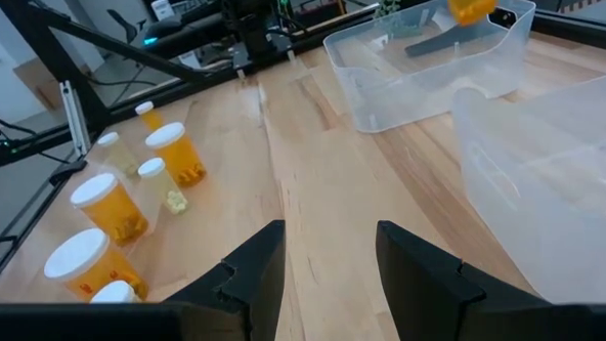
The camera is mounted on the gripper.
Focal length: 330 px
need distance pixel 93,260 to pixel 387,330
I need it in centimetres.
20.8 cm
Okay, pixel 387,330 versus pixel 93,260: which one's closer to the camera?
pixel 387,330
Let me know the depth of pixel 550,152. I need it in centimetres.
26.5 cm
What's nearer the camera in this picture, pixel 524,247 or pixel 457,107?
pixel 524,247
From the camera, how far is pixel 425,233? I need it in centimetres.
24.1 cm
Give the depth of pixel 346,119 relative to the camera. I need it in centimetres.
41.3 cm
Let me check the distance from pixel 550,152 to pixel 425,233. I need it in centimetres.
12.8 cm
